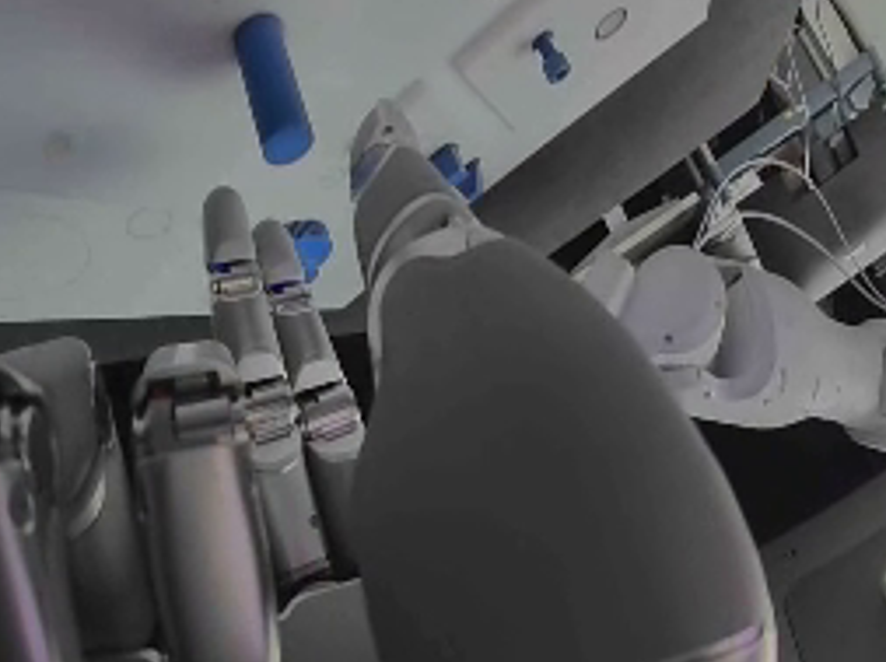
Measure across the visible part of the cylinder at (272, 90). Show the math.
Real size ≈ 4.2 cm
Opposite edges: (252, 16), (291, 157)
Size in pixels = √((291 - 252)² + (157 - 16)²) = 146 px
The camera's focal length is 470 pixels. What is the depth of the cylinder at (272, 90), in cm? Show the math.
Distance = focal length · real size / size in pixels = 470 · 4.2 / 146 = 13.5 cm
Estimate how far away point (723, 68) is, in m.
0.418
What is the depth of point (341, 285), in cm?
40.0
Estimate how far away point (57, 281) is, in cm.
19.2
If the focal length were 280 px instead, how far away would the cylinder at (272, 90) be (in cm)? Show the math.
Distance = focal length · real size / size in pixels = 280 · 4.2 / 146 = 8.1 cm
